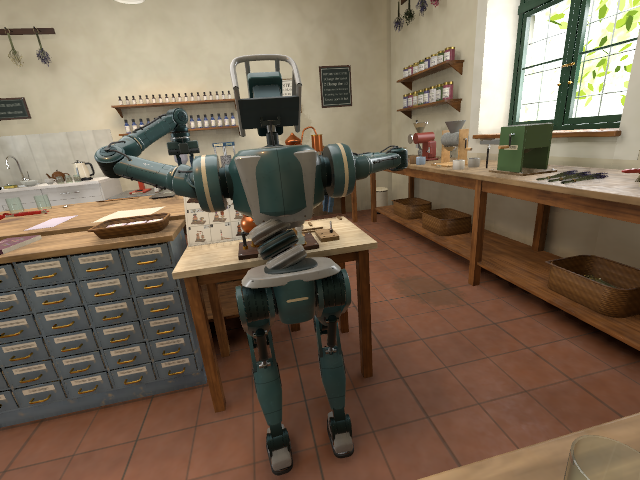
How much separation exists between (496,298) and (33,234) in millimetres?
2794

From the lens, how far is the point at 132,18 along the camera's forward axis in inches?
149.99

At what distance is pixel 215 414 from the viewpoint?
1481mm

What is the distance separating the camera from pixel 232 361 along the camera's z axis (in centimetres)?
183.1

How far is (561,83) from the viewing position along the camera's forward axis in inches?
97.19

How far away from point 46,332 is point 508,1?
13.050 ft

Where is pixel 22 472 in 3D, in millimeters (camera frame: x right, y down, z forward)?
(-1205, 942, 1281)

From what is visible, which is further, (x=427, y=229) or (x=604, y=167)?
(x=427, y=229)

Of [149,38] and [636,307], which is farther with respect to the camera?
[149,38]

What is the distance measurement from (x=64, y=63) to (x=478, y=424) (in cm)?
532.6

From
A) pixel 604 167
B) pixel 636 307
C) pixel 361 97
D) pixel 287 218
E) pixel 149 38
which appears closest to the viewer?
pixel 287 218

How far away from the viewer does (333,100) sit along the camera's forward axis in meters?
4.562

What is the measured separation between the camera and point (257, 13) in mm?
4069

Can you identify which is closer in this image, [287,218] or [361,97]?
[287,218]

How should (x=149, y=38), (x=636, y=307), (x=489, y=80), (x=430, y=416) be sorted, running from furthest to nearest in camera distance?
(x=149, y=38) → (x=489, y=80) → (x=636, y=307) → (x=430, y=416)

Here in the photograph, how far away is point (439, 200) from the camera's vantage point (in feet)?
12.732

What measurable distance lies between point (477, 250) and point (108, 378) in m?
2.425

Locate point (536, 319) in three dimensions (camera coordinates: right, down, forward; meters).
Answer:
(1.359, 0.499, 1.984)

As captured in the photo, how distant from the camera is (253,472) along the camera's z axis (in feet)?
3.959

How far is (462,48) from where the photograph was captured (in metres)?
3.120

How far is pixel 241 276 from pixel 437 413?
3.432 feet

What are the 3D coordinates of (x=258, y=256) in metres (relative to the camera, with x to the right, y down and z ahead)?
(-0.254, 0.068, 1.307)

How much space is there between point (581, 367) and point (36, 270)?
2.553 m
